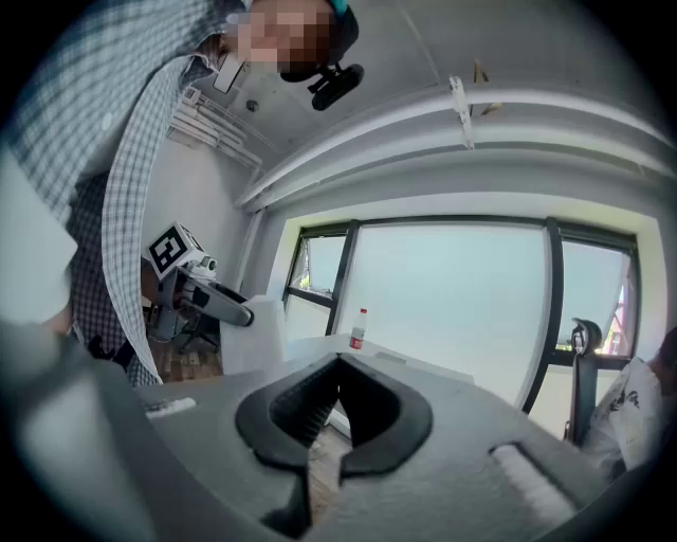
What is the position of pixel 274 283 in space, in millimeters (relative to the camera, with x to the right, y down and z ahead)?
(-806, 172, 1898)

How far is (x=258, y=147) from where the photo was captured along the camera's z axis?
2066 millimetres

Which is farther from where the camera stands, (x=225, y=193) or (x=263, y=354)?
(x=225, y=193)

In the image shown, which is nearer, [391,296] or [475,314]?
[475,314]

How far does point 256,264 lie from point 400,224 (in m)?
2.019

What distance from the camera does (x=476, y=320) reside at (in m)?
0.855

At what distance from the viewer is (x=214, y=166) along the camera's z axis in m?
1.831

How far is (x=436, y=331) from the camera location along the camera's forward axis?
39.76 inches

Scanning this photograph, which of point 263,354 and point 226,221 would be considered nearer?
point 263,354

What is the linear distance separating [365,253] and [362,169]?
2.463 feet

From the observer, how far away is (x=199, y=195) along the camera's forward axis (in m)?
1.776

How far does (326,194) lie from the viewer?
1.546 metres

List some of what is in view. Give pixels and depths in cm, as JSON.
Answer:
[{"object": "packet", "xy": [254, 332], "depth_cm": 18.9}]

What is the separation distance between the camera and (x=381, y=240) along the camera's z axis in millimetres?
1455

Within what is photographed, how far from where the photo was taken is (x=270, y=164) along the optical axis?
2256mm

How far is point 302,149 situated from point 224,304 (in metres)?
1.299

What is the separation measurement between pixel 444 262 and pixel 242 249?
2586mm

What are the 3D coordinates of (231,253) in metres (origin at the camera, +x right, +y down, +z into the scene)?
(-1.740, -0.254, 2.276)
